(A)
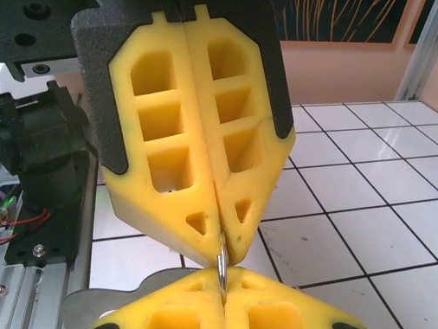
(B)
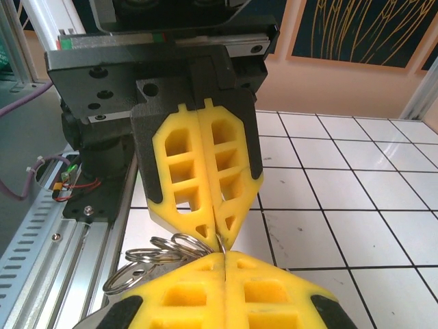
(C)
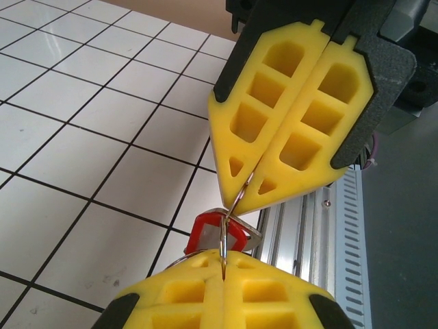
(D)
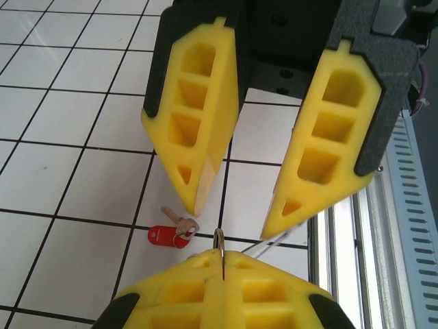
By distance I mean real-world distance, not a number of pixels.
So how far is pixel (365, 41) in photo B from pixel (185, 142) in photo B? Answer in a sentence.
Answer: I'd say 27.6 inches.
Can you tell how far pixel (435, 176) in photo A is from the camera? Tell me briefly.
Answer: Depth: 21.5 inches.
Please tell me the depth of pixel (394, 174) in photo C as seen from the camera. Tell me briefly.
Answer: Roughly 17.1 inches from the viewpoint.
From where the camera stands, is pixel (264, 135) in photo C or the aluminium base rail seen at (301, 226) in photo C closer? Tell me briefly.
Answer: Pixel (264, 135) in photo C, by the look of it.
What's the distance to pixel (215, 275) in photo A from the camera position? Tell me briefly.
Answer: Maybe 3.3 inches.
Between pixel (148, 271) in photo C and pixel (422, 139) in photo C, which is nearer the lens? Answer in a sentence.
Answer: Pixel (148, 271) in photo C is in front.
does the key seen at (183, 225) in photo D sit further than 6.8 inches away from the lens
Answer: yes
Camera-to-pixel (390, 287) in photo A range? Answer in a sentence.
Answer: Its depth is about 14.8 inches.
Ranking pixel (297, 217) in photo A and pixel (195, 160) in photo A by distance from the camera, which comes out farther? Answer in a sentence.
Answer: It would be pixel (297, 217) in photo A.
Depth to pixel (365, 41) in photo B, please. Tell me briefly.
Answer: 25.1 inches or so.
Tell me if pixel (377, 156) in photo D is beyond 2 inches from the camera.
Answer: yes
